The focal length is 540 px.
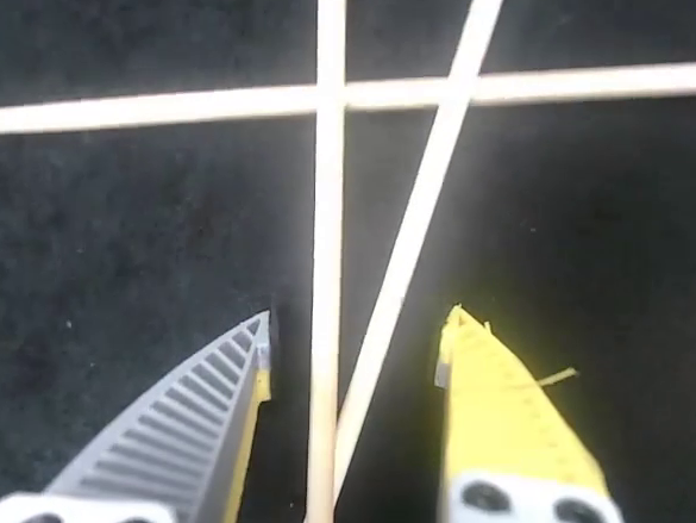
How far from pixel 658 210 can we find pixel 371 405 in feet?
0.308

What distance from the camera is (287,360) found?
14.3 centimetres

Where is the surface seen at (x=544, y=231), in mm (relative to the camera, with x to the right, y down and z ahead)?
(53, -8, 147)

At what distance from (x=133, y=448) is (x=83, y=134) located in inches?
3.38

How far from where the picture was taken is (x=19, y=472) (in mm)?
139

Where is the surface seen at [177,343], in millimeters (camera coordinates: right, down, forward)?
(-45, 21, 141)

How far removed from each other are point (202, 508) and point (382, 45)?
11.3 cm

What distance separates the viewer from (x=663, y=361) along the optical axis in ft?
0.505

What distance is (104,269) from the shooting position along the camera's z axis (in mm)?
138

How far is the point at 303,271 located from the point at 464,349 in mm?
48

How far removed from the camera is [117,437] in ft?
0.287

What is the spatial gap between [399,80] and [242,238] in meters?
0.058

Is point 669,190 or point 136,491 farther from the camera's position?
point 669,190

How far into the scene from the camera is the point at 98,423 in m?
0.140

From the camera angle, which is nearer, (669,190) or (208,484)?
(208,484)

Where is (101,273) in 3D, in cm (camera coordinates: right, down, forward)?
(-6.3, 0.3, 13.8)

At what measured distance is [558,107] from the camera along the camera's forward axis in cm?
14.4

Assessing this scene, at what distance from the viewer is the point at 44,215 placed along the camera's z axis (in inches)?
5.37

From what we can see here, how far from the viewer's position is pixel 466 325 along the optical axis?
0.127 metres

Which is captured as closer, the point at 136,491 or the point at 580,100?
the point at 136,491

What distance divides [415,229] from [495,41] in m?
0.053
